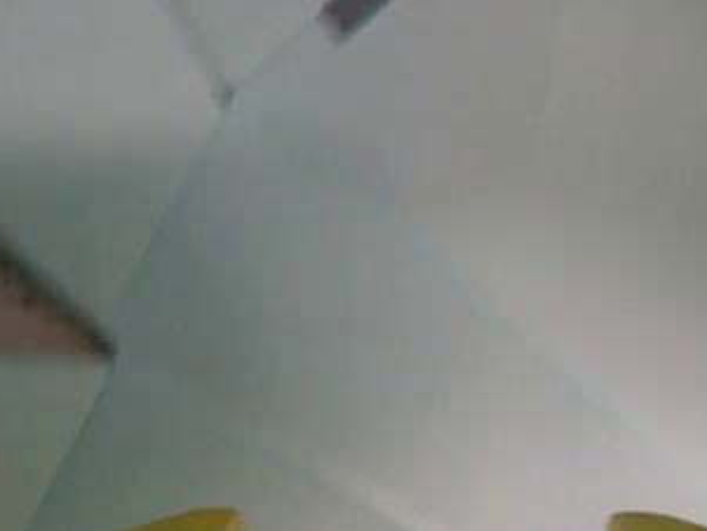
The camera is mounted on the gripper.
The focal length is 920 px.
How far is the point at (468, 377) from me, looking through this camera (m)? approx. 0.155 m
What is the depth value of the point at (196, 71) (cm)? approx. 13.0 cm
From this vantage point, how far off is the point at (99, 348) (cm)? approx. 11.8 cm
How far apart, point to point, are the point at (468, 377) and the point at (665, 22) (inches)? approx. 2.6 in
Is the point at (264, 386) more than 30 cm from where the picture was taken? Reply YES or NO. NO
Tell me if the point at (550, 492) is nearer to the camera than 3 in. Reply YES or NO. NO
